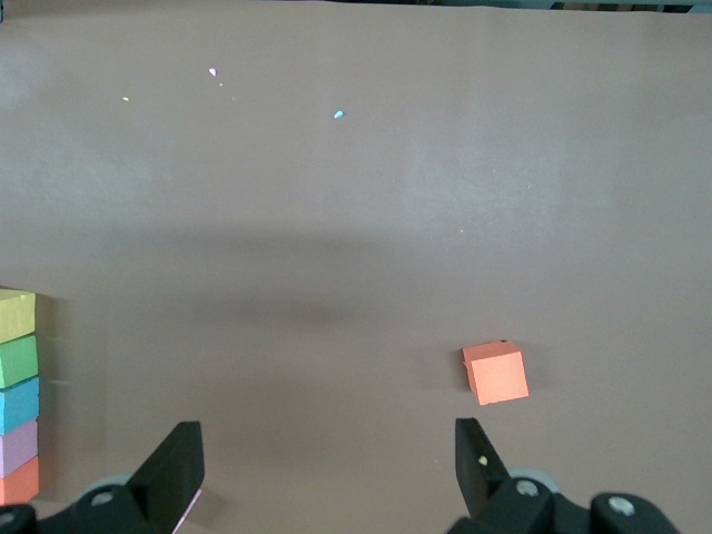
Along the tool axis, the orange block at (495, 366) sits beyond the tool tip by 35.3 centimetres.
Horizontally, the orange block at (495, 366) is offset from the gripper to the right.
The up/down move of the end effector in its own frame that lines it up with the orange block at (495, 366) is 10.2 centimetres down.
